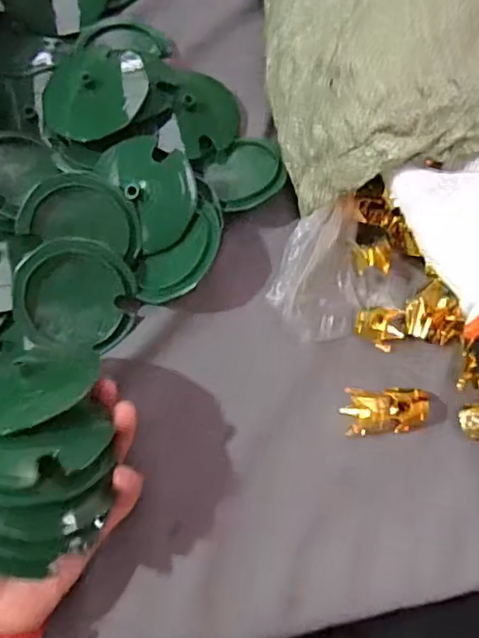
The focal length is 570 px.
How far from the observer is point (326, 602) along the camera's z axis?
0.331m

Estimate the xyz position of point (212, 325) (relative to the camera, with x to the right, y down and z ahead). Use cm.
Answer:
(-1.8, 0.5, 38.1)

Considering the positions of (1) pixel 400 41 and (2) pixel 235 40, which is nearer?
(1) pixel 400 41

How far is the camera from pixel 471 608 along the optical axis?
0.427 m

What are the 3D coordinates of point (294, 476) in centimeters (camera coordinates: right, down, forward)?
(3.4, 9.8, 35.1)

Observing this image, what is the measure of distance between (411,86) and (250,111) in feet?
0.480

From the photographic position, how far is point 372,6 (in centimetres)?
34.2

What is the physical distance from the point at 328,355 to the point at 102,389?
146mm

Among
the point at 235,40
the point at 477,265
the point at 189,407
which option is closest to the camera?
the point at 477,265

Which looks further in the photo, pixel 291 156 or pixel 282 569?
pixel 291 156

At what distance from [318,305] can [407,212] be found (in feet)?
0.270

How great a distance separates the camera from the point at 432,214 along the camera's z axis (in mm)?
337

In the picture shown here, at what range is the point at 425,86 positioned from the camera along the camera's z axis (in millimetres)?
330

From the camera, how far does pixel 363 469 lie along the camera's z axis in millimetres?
349

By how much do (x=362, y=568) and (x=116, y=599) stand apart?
146 mm

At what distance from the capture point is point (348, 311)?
15.19 inches

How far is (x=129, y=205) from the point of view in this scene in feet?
1.230

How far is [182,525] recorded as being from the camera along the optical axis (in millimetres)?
344

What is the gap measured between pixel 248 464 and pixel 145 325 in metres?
0.112

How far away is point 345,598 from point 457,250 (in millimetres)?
216

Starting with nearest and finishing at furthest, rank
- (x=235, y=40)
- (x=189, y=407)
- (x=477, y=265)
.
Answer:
1. (x=477, y=265)
2. (x=189, y=407)
3. (x=235, y=40)

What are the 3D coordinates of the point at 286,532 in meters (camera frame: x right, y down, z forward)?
(0.029, 0.129, 0.341)
